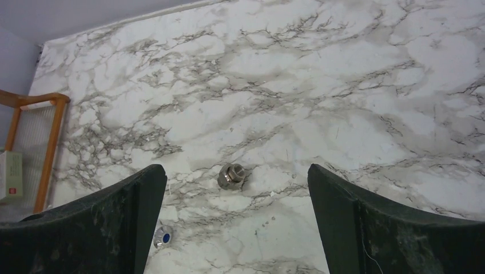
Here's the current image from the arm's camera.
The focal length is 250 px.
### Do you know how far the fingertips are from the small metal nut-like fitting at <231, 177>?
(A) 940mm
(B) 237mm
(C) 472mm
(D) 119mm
B

